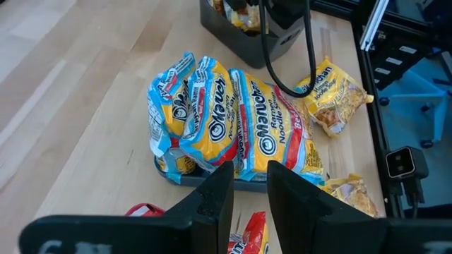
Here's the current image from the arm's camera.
To aim directly at the red Maruchan packet at 250,243, the end effector must shift, in its own camera frame, down.
To bring the tool in line with the yellow Maruchan packet at 335,99, nudge it right.
In the plane normal to the approach direction, the tool must move to align with the dark grey tray at 192,179 by 53mm to the left and 91mm down.
Projected onto the approach axis, the distance from the fingertips to the red Maruchan packet at 250,243 comes to 29mm.
